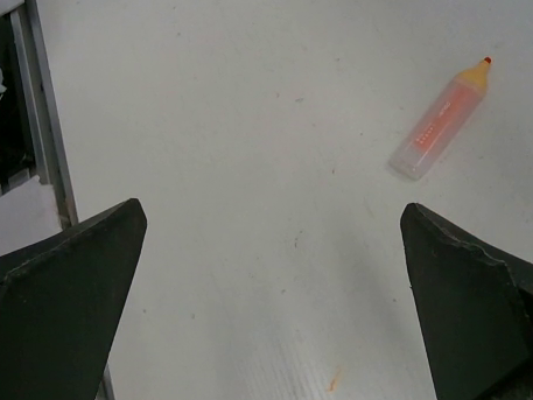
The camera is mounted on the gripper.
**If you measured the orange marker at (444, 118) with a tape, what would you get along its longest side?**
Roughly 105 millimetres

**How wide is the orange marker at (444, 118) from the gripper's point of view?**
Roughly 25 millimetres

